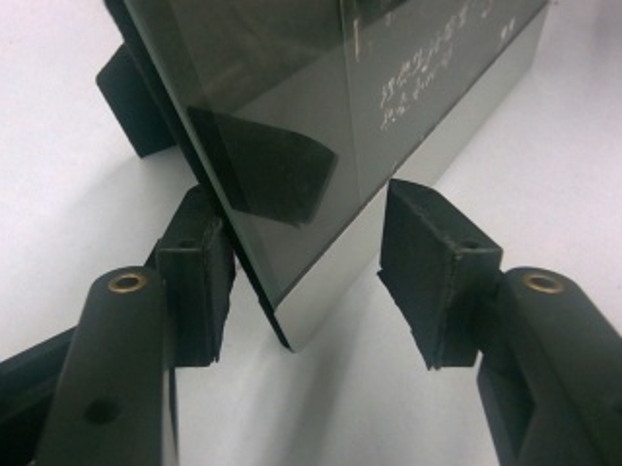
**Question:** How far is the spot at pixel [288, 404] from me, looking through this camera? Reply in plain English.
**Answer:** Estimated at 0.118 m.

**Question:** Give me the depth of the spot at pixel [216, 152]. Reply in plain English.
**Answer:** Looks like 0.070 m.

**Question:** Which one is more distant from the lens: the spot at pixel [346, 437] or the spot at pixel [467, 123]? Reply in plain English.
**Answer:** The spot at pixel [467, 123] is deeper.

